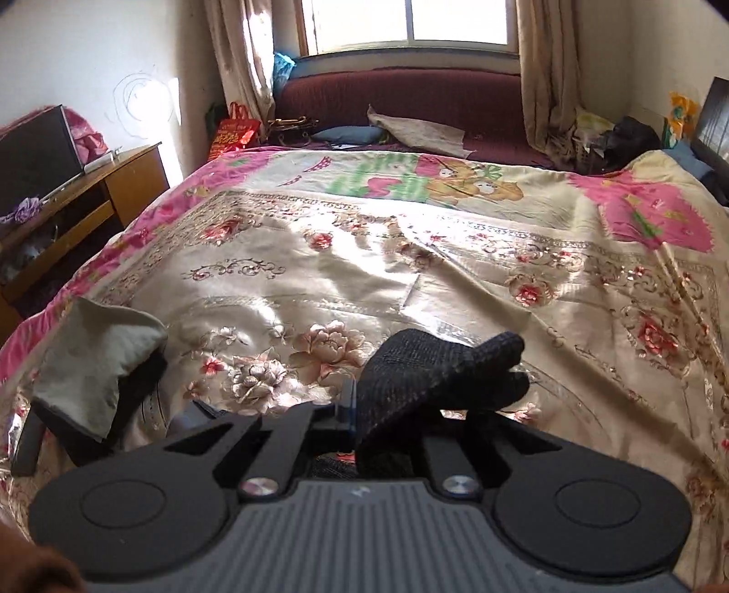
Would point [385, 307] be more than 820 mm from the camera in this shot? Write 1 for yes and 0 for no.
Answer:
0
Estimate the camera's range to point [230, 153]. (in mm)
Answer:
roughly 1296 mm
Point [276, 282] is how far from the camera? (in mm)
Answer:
roughly 608 mm
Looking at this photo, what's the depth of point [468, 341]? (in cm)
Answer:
roughly 47.5 cm
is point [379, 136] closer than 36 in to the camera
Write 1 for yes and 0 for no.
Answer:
0
